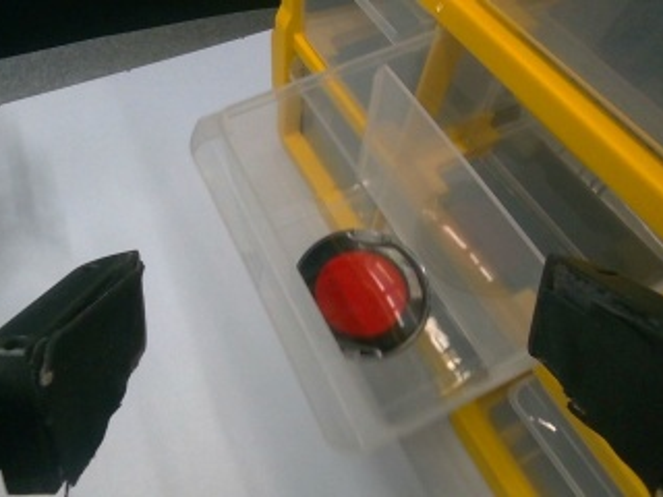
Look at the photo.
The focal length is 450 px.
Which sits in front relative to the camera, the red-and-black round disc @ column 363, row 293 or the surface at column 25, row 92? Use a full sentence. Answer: Between the surface at column 25, row 92 and the red-and-black round disc @ column 363, row 293, the nearer to the camera turns out to be the red-and-black round disc @ column 363, row 293.
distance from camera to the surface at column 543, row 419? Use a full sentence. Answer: Along the camera's viewing axis, the surface at column 543, row 419 is 208 millimeters out.
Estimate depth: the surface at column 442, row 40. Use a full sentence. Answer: Relative to the camera, the surface at column 442, row 40 sits at a depth of 179 millimeters.
